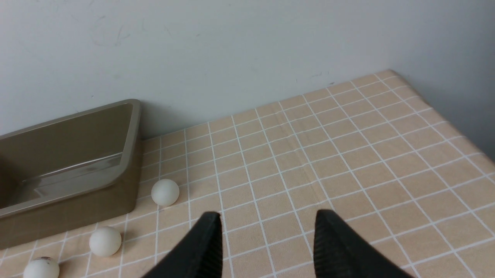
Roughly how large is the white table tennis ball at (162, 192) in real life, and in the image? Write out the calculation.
Physical span ≈ 3.9 cm
Edges: (151, 192), (179, 192)
Span in pixels = 179 − 151 = 28 px
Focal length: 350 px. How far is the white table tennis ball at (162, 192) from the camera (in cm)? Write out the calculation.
Distance from the camera = focal length × physical span / span in pixels = 350 × 3.9 / 28 = 48.8 cm
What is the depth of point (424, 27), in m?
0.65
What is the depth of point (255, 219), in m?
0.47
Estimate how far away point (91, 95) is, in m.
0.63
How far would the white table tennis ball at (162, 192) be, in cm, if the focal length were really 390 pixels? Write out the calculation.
Distance from the camera = focal length × physical span / span in pixels = 390 × 3.9 / 28 = 54.3 cm
